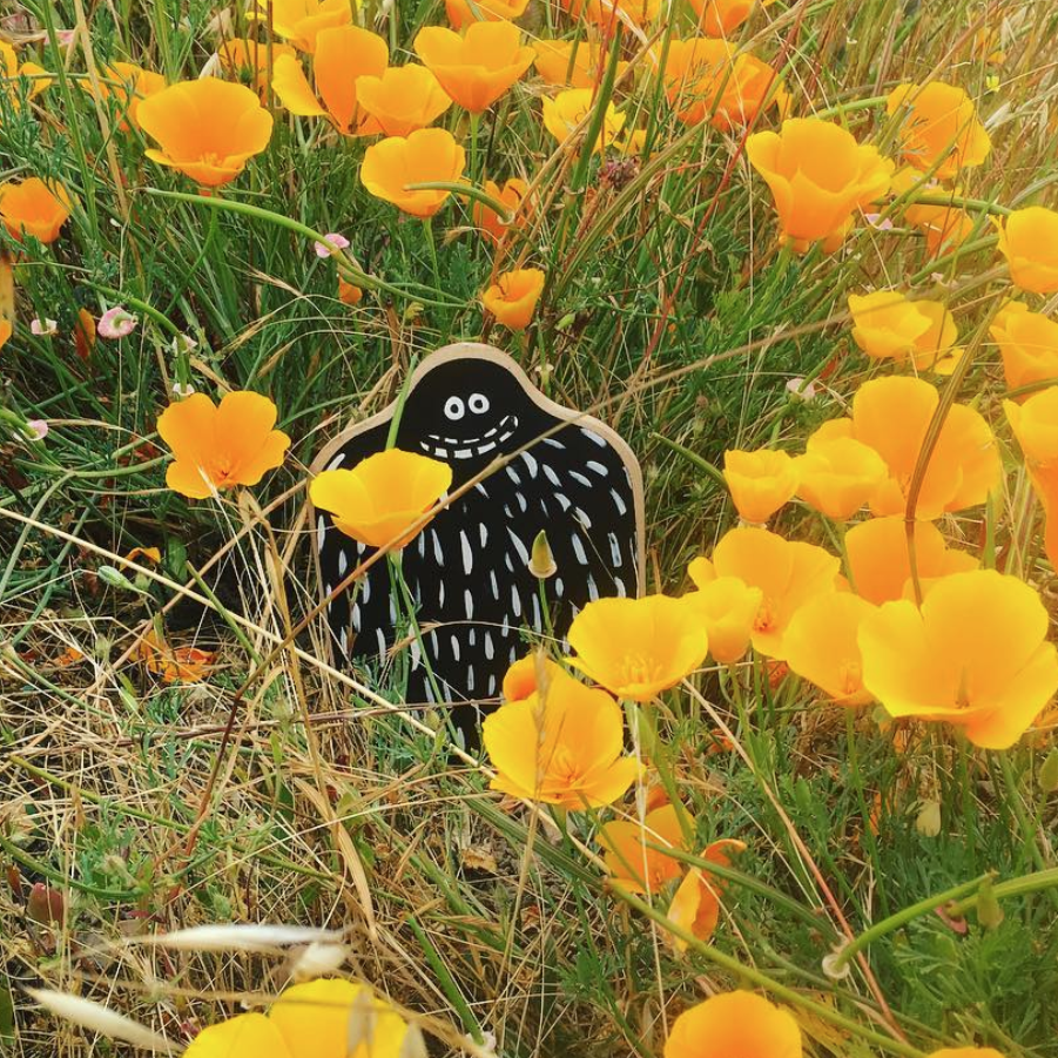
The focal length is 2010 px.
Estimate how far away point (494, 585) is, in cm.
67.1
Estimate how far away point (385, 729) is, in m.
0.651
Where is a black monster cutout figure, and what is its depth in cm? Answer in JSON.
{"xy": [485, 530], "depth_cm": 66.6}
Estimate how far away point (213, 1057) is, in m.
0.473
